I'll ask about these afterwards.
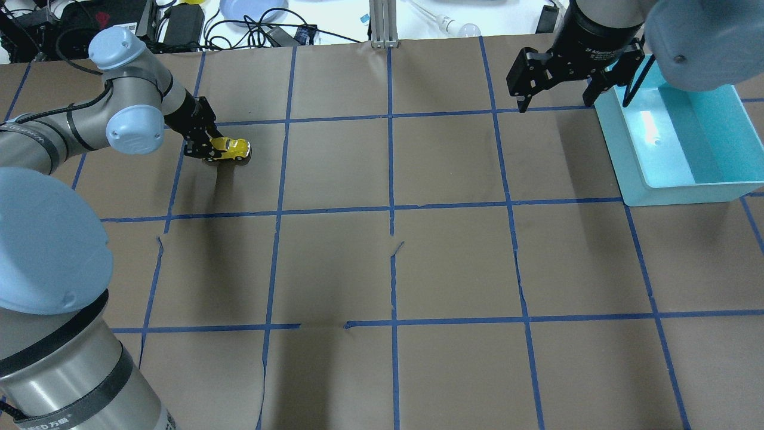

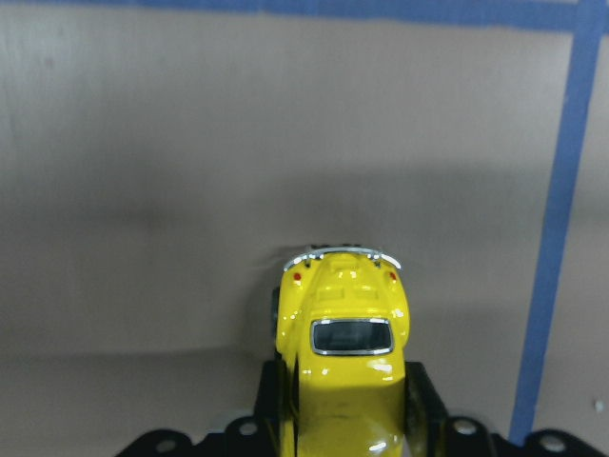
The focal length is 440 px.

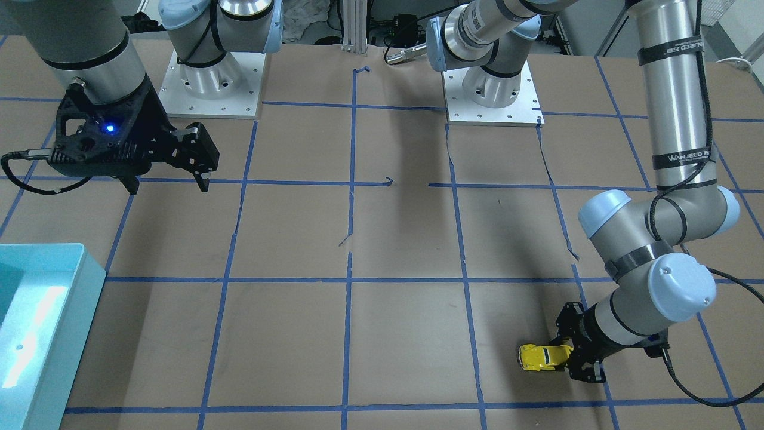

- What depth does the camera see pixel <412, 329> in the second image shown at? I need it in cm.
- 18.3 centimeters
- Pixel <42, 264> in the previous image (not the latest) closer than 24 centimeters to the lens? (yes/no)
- Yes
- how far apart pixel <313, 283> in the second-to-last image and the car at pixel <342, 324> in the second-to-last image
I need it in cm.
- 1.8 centimeters
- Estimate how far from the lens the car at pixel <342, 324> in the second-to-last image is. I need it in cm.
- 14.4 centimeters
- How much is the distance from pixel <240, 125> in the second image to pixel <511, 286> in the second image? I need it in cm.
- 12.5 centimeters
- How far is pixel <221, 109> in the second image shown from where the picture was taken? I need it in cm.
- 15.5 centimeters
